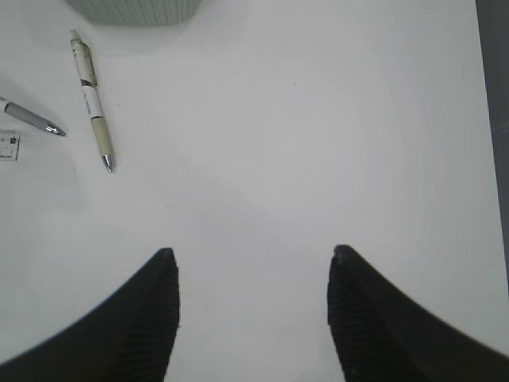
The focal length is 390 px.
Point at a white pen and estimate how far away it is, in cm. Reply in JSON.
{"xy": [80, 48], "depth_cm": 39.4}
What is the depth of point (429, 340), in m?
0.071
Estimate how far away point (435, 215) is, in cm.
42.4
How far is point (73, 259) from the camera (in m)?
0.375
